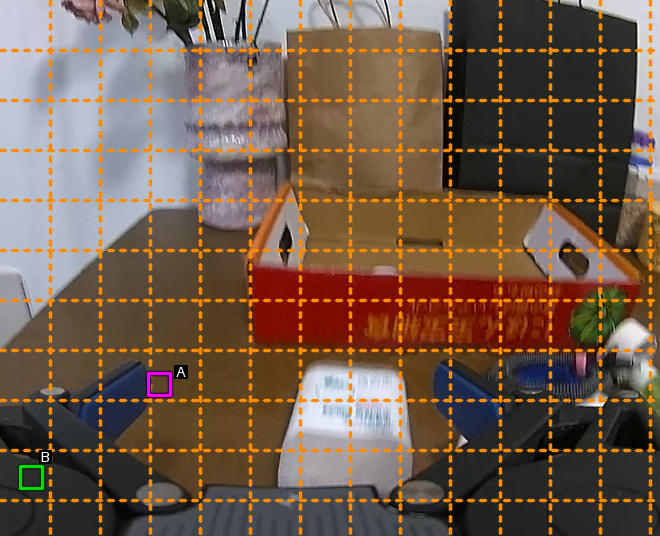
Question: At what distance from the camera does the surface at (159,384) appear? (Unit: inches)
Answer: 11.6 inches

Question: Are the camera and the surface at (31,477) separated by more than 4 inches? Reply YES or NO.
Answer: NO

